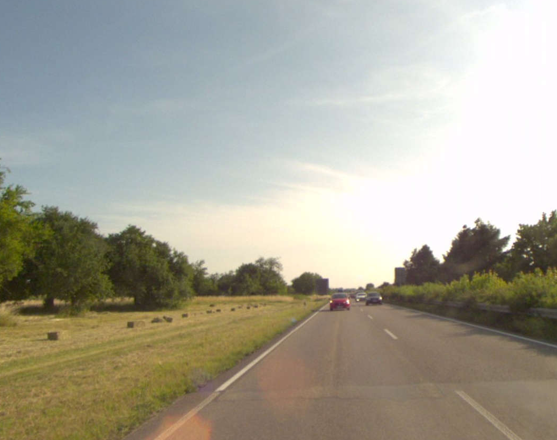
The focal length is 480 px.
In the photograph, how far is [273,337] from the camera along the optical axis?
17.5 m

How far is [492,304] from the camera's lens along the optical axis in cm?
1924

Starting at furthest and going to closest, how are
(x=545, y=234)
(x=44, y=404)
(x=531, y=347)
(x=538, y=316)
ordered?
(x=545, y=234), (x=538, y=316), (x=531, y=347), (x=44, y=404)

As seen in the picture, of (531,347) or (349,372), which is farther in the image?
(531,347)

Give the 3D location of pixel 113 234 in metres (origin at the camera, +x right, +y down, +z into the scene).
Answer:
(-19.35, 2.31, 61.68)

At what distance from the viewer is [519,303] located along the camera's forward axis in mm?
15756

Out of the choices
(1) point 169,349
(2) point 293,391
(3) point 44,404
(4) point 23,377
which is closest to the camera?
(2) point 293,391

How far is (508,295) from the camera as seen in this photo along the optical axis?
18.1 metres

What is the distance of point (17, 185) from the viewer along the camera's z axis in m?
31.1

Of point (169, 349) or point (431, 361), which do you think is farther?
point (169, 349)

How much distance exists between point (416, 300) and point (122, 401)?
35.5 m

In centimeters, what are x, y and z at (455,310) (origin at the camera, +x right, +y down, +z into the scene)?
(963, 490, 2444)

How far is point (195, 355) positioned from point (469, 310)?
14.2 metres

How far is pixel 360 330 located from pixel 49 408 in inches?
512

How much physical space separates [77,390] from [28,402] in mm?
1110

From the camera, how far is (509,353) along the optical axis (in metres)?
10.7

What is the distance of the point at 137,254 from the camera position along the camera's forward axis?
5989 centimetres

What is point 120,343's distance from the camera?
2012 cm

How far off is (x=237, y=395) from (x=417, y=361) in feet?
14.9

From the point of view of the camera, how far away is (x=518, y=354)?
10415 millimetres

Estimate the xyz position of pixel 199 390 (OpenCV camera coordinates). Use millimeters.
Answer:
(-1353, 3072, 8446)

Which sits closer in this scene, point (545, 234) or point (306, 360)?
point (306, 360)

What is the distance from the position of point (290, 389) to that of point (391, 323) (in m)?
14.9
